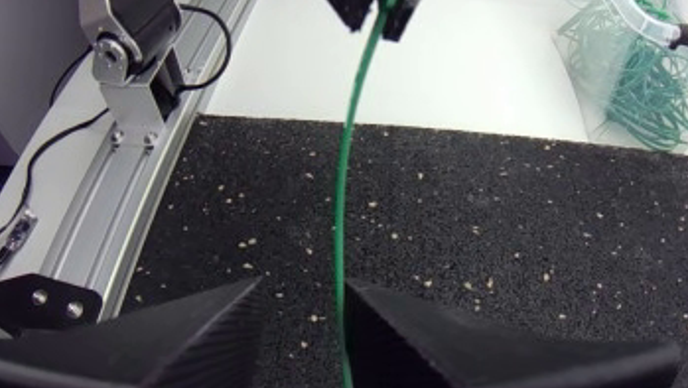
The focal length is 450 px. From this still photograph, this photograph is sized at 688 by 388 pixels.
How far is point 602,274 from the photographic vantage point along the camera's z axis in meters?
0.335

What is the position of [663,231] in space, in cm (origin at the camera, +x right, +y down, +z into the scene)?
(31.3, 4.1, 35.6)

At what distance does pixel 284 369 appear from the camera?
0.991 ft

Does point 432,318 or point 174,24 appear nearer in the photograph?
point 432,318

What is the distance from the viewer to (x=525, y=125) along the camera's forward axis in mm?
455

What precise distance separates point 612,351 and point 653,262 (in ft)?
1.280

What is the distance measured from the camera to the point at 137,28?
12.66 inches

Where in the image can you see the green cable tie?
[340, 233]

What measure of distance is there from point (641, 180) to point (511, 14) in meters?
0.326

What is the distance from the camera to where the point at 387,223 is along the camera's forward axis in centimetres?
37.3

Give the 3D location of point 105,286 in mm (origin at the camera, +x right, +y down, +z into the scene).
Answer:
(-186, 75, 312)

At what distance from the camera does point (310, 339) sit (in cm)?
31.5

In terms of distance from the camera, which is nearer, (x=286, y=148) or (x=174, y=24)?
(x=174, y=24)

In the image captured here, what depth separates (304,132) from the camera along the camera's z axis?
43.6 centimetres

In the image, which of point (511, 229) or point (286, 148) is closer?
point (511, 229)

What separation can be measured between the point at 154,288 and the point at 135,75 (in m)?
0.187

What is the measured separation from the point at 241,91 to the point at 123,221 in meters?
0.220

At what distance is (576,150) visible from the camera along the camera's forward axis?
418 mm
